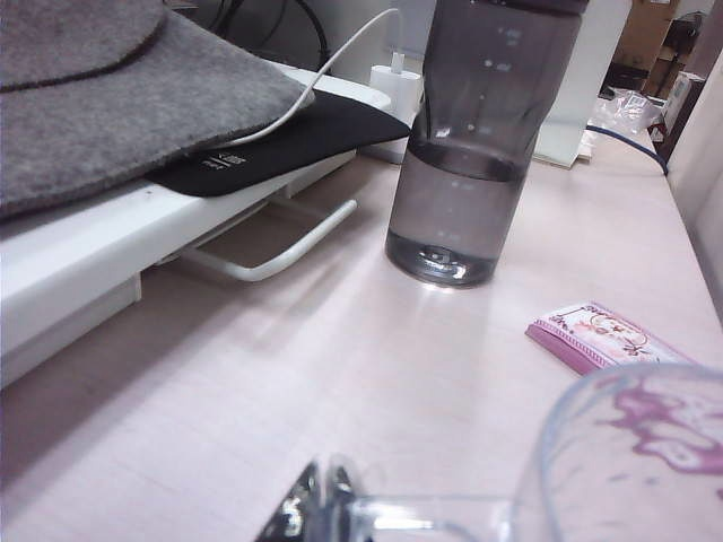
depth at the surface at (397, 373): 8.9 inches
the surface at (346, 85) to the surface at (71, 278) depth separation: 11.3 inches
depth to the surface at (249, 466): 6.9 inches
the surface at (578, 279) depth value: 13.2 inches
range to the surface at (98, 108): 9.1 inches
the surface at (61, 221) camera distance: 6.9 inches
